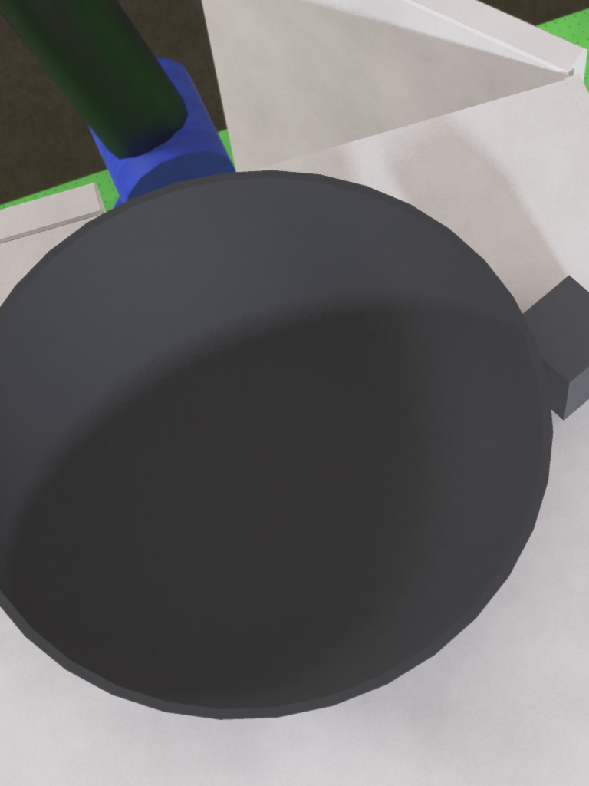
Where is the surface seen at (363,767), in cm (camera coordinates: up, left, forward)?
(-11.3, -2.1, 49.7)

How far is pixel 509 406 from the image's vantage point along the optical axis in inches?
19.99

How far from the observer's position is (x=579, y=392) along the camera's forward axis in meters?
0.533

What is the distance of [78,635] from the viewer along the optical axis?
19.19 inches

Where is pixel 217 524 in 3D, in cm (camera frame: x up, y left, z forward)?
(-4.3, 2.5, 53.2)

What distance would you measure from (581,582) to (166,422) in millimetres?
146

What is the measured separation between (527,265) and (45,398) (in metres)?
0.172

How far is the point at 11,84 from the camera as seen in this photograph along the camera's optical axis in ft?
5.283

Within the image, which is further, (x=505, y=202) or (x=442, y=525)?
(x=505, y=202)

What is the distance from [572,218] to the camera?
1.894 feet

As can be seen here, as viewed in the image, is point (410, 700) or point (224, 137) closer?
point (410, 700)

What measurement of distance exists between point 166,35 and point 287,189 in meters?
1.132

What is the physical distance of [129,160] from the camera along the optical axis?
1.158 metres

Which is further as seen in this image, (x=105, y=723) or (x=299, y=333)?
(x=299, y=333)

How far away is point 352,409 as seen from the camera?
1.793 feet

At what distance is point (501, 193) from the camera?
58.4cm

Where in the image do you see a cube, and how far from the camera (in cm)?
(564,344), 52.4 cm

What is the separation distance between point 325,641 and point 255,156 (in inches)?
14.18
